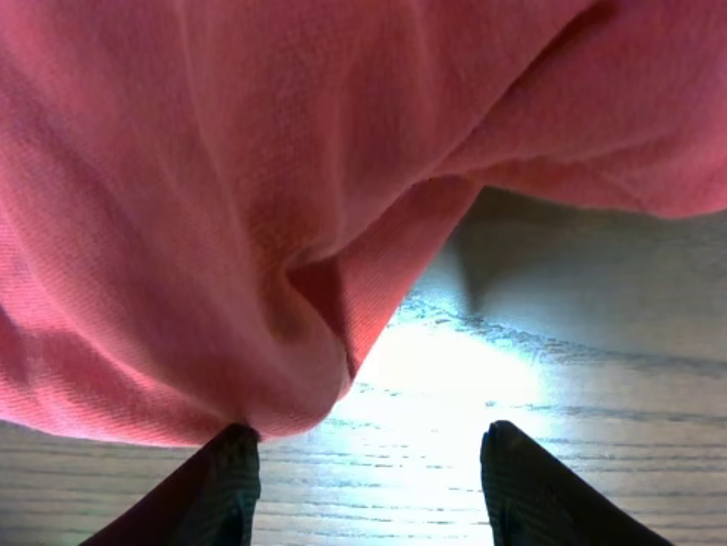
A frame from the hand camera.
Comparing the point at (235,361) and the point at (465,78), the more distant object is the point at (235,361).
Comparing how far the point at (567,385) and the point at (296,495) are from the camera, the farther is the point at (296,495).
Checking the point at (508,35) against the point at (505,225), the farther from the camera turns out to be the point at (505,225).
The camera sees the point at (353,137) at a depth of 8.4 cm.
